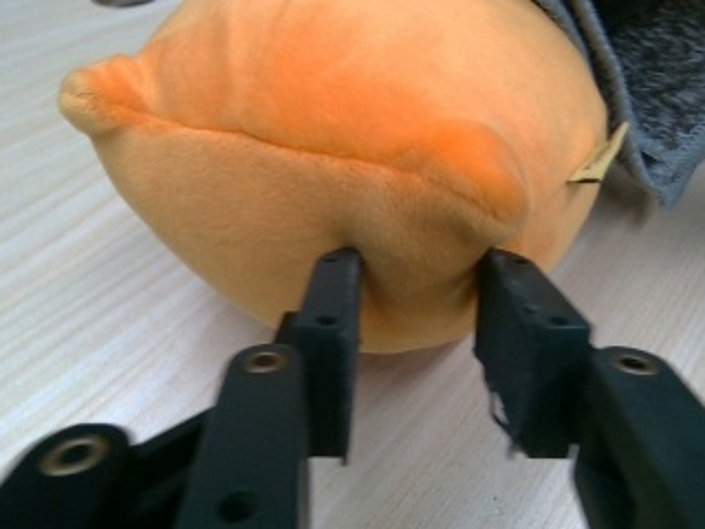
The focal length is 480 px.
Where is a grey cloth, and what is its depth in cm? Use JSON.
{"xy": [703, 62], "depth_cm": 15.3}
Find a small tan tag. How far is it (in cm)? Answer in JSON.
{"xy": [591, 173], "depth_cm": 13.2}
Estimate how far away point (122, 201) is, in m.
0.201
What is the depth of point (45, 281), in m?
0.176
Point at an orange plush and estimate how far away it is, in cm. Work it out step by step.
Pixel: (309, 126)
Endpoints: (111, 176), (569, 176)
Span in the image = 569 − 111 = 458 px
Actual span ≈ 11.3 cm
Depth = focal length × actual span / span in the image = 480 × 11.3 / 458 = 11.8 cm
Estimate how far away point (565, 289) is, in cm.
18.2
